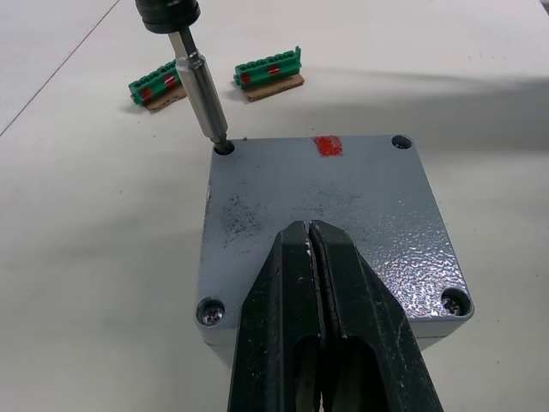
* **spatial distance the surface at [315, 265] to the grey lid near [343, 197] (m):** 0.037
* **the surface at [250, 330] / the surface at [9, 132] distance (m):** 0.219
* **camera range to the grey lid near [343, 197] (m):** 0.108
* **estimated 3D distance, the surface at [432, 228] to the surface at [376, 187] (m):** 0.022
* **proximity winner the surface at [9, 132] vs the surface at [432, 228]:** surface at [432, 228]
